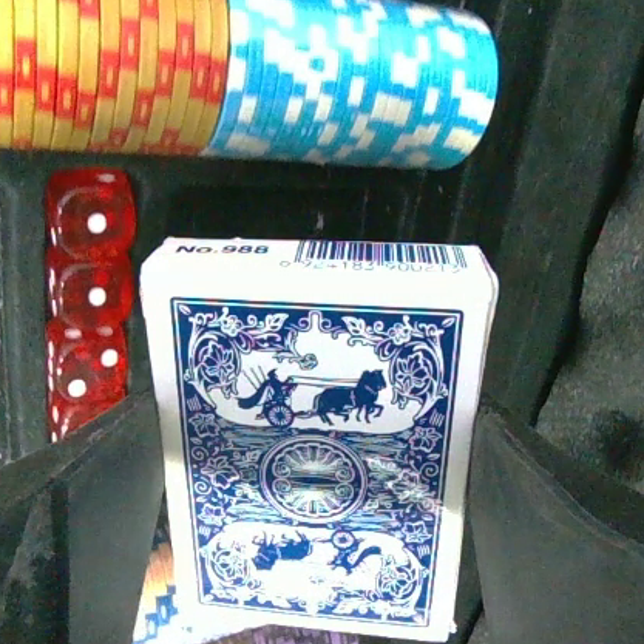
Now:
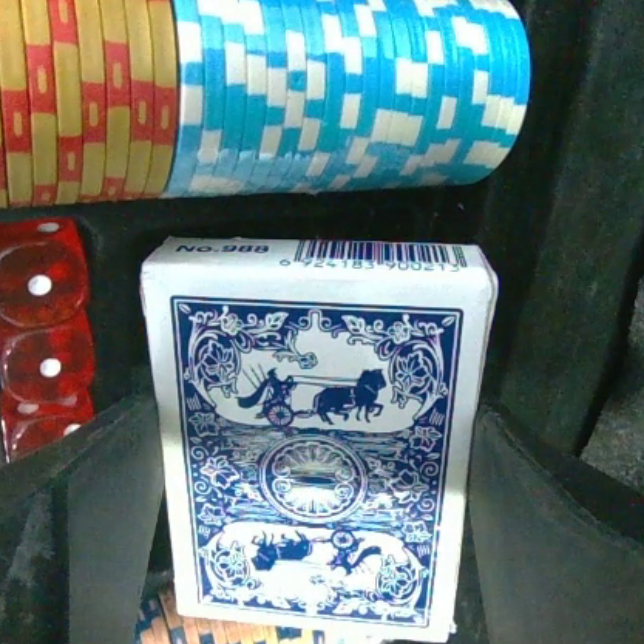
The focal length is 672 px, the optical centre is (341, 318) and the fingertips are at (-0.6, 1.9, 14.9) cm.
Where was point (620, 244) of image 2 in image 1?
[570, 223]
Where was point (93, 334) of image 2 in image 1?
[132, 275]
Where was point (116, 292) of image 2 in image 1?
[153, 240]
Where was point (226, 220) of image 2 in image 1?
[248, 183]
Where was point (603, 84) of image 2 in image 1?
[556, 88]
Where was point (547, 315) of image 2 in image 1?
[509, 282]
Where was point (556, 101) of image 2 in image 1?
[519, 100]
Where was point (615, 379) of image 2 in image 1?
[568, 345]
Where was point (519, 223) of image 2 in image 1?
[488, 199]
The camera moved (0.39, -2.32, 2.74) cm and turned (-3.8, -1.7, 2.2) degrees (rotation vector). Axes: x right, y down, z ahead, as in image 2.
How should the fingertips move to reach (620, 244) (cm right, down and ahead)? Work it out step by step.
Same point in image 1: (570, 223)
Lens distortion: small
Without the rotation = (570, 223) rotated by (3.8, 1.7, -2.2) degrees = (591, 166)
Parallax in y = 166 − 244 = -78 px
Pixels from centre = 166 − 318 = -152 px
Depth = (focal length × move down − pixels from centre × move ahead) ÷ parallax = (672 × (-2.32) − (-152) × 2.74) ÷ (-78) = (-1559.04 − (-416.48)) ÷ (-78) = -1142.56 ÷ (-78) = 14.6 cm
Right of the camera = (x − centre x) × depth ÷ focal length = (620 − 341) × 14.6 ÷ 672 = 6.1 cm
Down from the camera = (y − centre y) × depth ÷ focal length = (244 − 318) × 14.6 ÷ 672 = -1.6 cm
From the fingertips = (right, down, depth) − fingertips = (6.1, -1.6, 14.6) − (-0.6, 1.9, 14.9) = (6.7, -3.5, -0.3) cm
Is that point where the fingertips would close? no
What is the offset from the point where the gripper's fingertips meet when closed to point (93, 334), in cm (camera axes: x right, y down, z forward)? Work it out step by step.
Same point in image 1: (132, 275)
Lens distortion: small
Without the rotation = (132, 275) rotated by (3.8, 1.7, -2.2) degrees = (150, 238)
Parallax in y = 238 − 334 = -96 px
Pixels from centre = 238 − 318 = -80 px
Depth = (focal length × move down − pixels from centre × move ahead) ÷ parallax = (672 × (-2.32) − (-80) × 2.74) ÷ (-96) = (-1559.04 − (-219.2)) ÷ (-96) = -1339.84 ÷ (-96) = 14.0 cm
Right of the camera = (x − centre x) × depth ÷ focal length = (93 − 341) × 14.0 ÷ 672 = -5.2 cm
Down from the camera = (y − centre y) × depth ÷ focal length = (334 − 318) × 14.0 ÷ 672 = 0.3 cm
From the fingertips = (right, down, depth) − fingertips = (-5.2, 0.3, 14.0) − (-0.6, 1.9, 14.9) = (-4.6, -1.6, -0.9) cm
Is that point where the fingertips would close? maybe
